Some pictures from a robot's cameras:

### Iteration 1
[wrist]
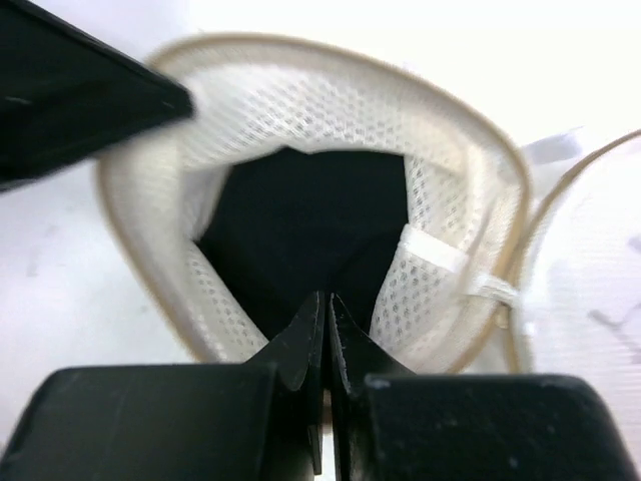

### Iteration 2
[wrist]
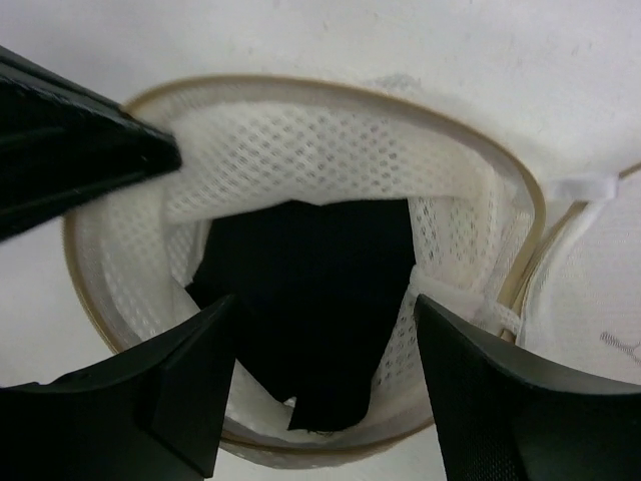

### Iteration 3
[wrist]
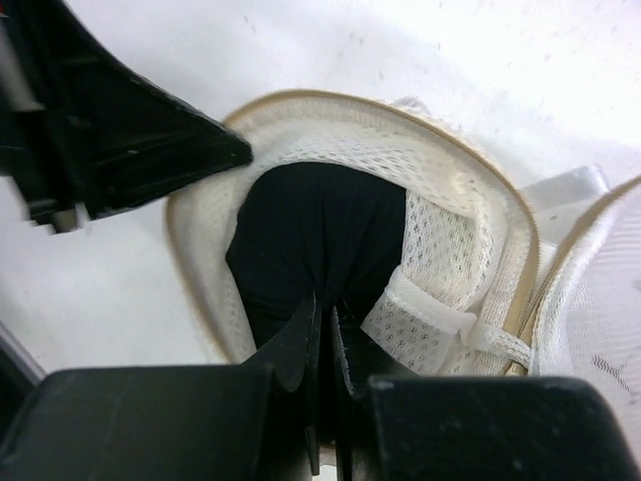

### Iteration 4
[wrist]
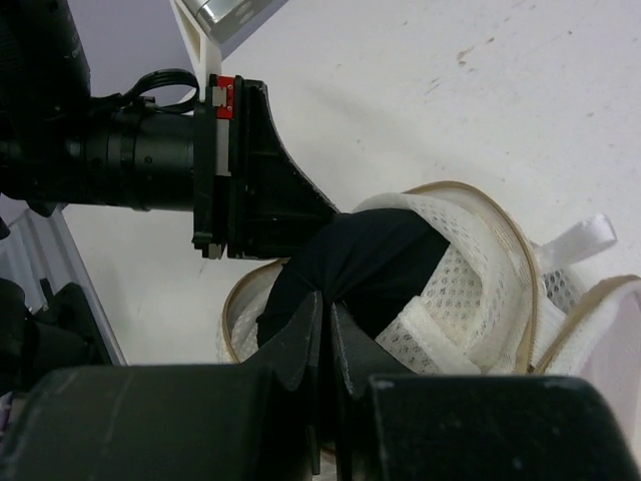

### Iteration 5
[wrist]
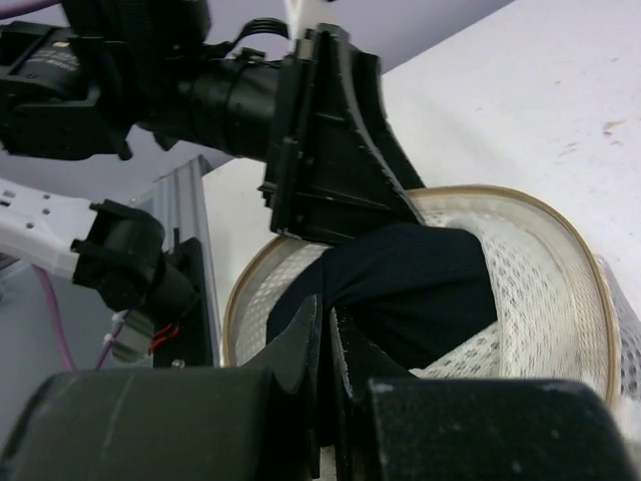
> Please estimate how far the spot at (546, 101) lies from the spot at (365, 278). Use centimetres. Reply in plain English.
I'd say 41.6 centimetres.
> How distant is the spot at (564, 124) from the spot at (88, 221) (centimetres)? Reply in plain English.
About 48.6 centimetres.
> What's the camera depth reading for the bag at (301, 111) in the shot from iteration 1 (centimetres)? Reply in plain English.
I'd say 17.2 centimetres.
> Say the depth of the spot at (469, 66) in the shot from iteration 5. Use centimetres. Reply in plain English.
The camera is 53.5 centimetres from the spot at (469, 66) in the shot from iteration 5.
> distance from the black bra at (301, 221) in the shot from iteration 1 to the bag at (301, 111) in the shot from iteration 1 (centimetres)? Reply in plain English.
Estimated: 5.8 centimetres.
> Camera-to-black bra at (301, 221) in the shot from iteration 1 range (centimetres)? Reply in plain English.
Estimated at 20.6 centimetres.
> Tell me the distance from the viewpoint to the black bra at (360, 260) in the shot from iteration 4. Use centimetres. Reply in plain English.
The black bra at (360, 260) in the shot from iteration 4 sits about 15.7 centimetres away.
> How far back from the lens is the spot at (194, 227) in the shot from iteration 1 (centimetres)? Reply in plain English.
Maybe 20.0 centimetres.
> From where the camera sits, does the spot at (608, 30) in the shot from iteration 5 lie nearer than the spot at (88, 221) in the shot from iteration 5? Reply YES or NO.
NO
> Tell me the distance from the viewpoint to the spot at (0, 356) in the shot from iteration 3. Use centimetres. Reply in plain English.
The spot at (0, 356) in the shot from iteration 3 sits about 31.8 centimetres away.
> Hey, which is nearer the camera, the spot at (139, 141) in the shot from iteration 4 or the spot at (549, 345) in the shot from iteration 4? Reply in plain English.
the spot at (549, 345) in the shot from iteration 4
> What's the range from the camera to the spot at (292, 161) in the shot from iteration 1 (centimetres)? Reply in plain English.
The spot at (292, 161) in the shot from iteration 1 sits about 20.7 centimetres away.
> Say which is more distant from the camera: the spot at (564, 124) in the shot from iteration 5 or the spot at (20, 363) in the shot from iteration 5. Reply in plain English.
The spot at (20, 363) in the shot from iteration 5 is deeper.
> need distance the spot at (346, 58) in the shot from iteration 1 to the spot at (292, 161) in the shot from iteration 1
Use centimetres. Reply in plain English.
About 6.0 centimetres.
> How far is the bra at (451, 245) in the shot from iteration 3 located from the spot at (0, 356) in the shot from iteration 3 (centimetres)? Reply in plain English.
I'd say 36.7 centimetres.
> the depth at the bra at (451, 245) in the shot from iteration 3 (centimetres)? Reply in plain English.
15.8 centimetres or so.
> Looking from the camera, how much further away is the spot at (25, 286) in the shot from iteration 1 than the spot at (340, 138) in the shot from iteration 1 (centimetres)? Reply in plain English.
10.0 centimetres more distance.
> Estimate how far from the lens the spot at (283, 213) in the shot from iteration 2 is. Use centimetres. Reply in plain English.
16.1 centimetres.
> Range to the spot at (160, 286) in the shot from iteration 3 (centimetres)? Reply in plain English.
Maybe 29.2 centimetres.
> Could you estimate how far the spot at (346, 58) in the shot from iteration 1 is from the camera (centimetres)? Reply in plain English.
The spot at (346, 58) in the shot from iteration 1 sits about 16.4 centimetres away.
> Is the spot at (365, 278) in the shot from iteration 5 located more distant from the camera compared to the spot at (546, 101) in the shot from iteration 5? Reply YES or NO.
NO
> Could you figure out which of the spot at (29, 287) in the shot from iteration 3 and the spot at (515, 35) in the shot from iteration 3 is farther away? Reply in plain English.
The spot at (29, 287) in the shot from iteration 3, it's more distant.
